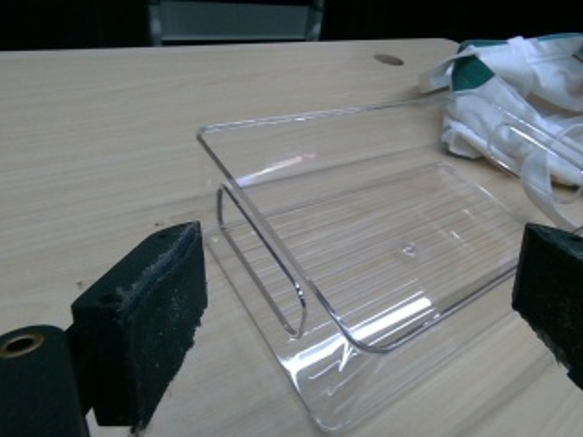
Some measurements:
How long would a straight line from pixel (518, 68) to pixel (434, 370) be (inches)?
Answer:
17.3
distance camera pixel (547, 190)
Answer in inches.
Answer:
12.2
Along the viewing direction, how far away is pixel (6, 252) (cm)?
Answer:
25.4
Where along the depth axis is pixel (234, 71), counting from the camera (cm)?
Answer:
49.7
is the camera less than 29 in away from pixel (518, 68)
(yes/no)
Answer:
Yes.
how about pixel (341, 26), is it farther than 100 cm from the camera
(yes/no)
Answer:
Yes.
